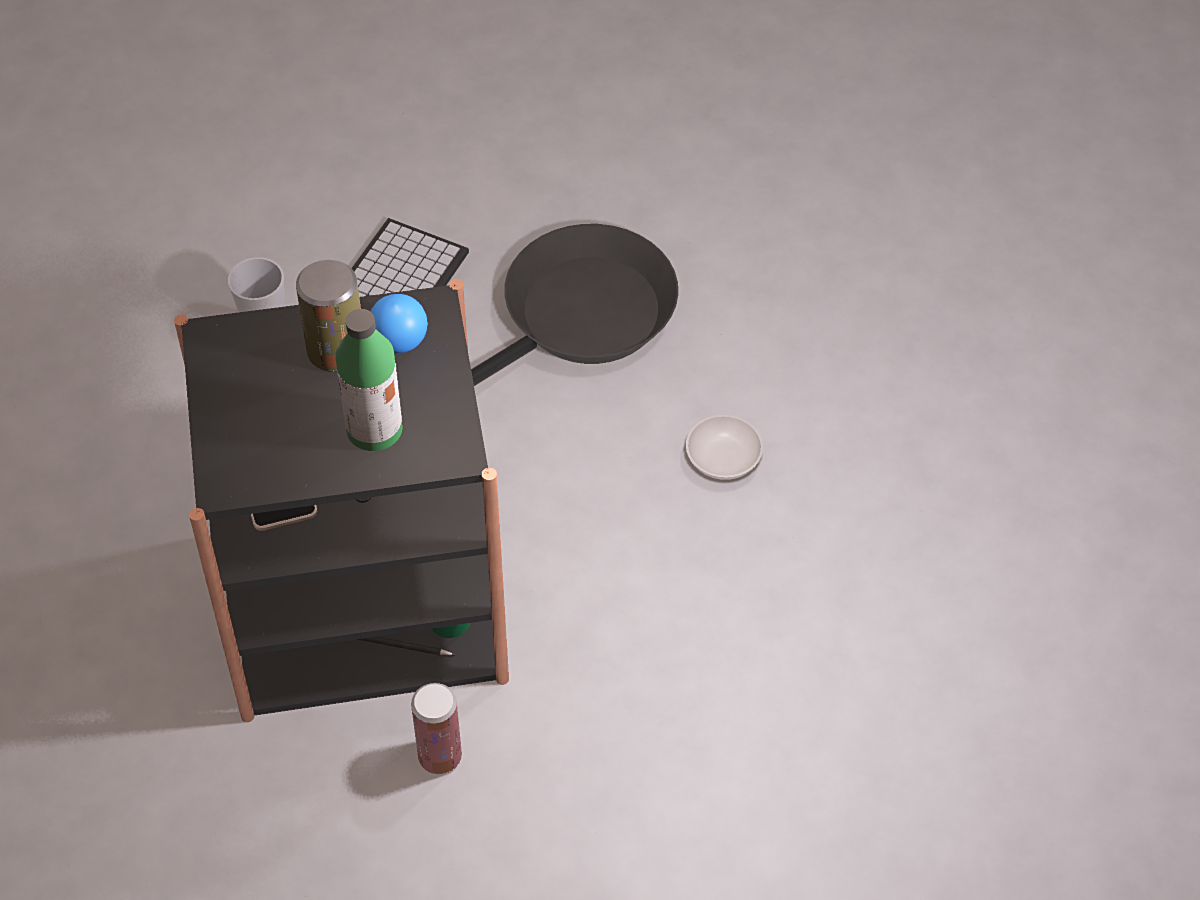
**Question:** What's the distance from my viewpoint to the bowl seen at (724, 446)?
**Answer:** approx. 3.00 meters

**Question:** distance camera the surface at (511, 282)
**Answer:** approx. 3.12 meters

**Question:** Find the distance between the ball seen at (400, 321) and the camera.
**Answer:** approx. 2.48 meters

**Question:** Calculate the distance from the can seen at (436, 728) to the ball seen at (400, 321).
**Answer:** approx. 0.48 meters

